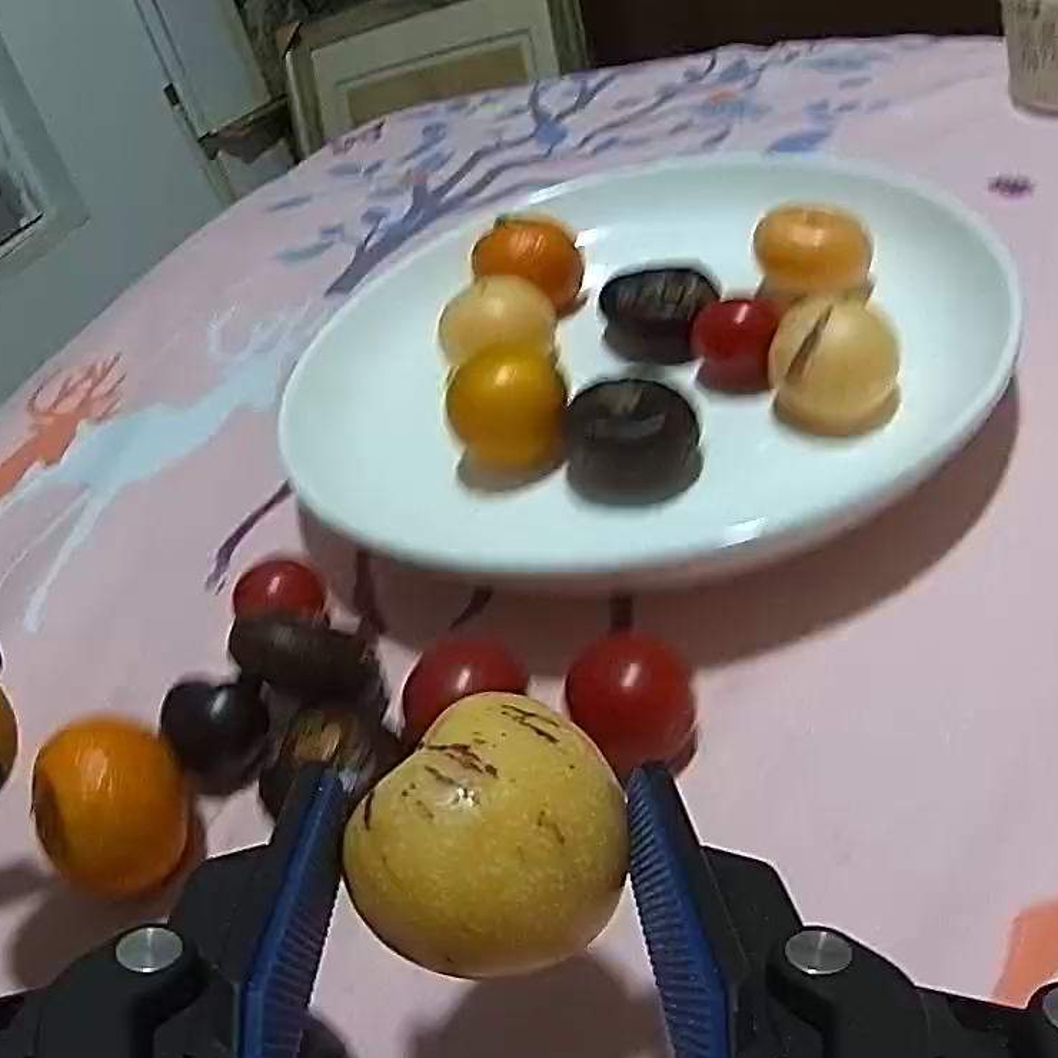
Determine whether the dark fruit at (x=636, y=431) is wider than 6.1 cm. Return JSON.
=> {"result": false}
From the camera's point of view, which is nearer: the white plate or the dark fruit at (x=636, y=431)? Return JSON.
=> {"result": "dark fruit"}
